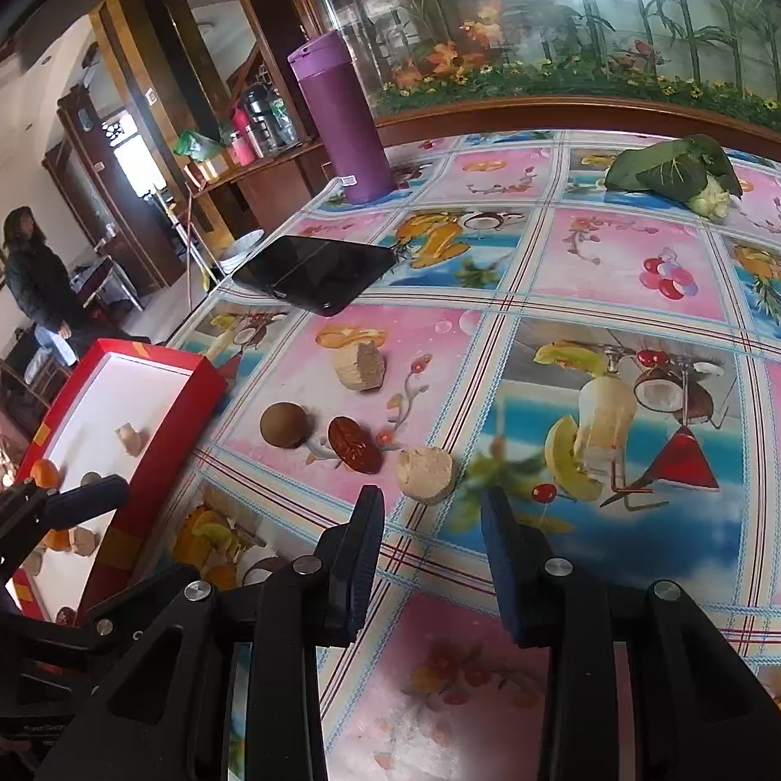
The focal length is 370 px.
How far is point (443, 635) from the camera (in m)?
0.113
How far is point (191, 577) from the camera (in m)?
0.109
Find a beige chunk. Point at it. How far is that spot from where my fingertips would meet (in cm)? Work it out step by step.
Where the fingertips would meet: at (431, 503), depth ≈ 12.9 cm
Beige chunk: at (425, 470), depth ≈ 14.3 cm
Ahead = object depth − fingertip depth = 14.3 − 12.9 = 1.4 cm
Right of the fingertips ≈ -0.2 cm
Down from the fingertips ≈ -0.9 cm
Straight-line distance = √(ahead² + right² + down²) = √(1.4² + (-0.2)² + (-0.9)²) = 1.7 cm
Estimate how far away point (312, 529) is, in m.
0.153
